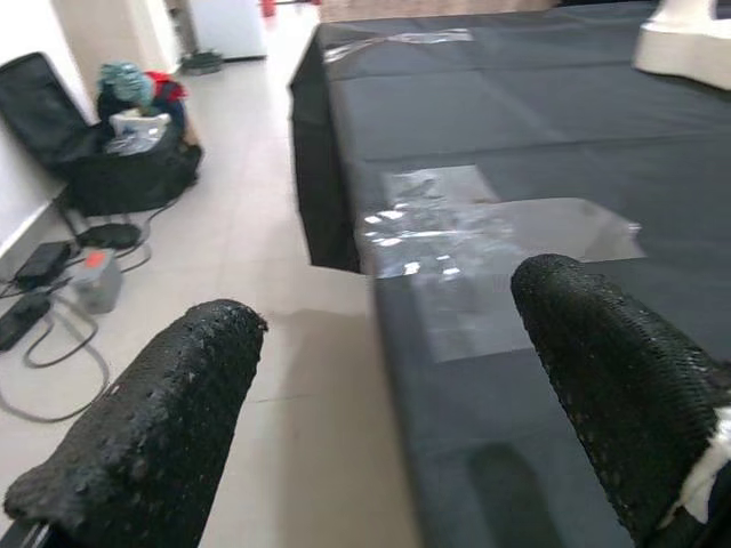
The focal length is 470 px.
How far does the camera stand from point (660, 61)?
1.385 ft

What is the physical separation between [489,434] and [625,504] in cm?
6.9

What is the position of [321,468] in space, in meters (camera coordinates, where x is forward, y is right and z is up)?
(0.906, -0.102, -0.370)

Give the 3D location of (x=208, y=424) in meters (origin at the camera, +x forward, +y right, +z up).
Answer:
(0.076, -0.027, -0.024)

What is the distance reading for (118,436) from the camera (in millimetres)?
59

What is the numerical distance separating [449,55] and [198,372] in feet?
1.717

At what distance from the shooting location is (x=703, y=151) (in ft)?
0.966

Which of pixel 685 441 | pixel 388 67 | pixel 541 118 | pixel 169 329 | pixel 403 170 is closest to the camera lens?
pixel 685 441

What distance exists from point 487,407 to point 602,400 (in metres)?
0.073

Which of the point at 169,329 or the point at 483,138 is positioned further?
the point at 483,138

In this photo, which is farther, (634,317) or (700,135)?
(700,135)

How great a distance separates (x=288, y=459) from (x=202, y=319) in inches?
36.16

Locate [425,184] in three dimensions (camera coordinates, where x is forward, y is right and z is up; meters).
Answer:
(0.268, 0.029, 0.054)

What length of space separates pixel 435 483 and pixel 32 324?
4.873 feet

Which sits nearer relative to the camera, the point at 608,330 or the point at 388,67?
the point at 608,330

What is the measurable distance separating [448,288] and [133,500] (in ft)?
0.483

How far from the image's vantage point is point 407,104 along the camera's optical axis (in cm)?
38.7

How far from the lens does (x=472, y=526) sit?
4.59 inches

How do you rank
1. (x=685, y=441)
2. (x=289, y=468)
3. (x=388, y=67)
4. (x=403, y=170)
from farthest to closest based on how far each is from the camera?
(x=289, y=468) > (x=388, y=67) > (x=403, y=170) > (x=685, y=441)

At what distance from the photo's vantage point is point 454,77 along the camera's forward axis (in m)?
0.447

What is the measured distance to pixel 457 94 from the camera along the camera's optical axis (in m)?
0.405

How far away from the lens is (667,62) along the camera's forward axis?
41.8 centimetres

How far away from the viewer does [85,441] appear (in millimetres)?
59
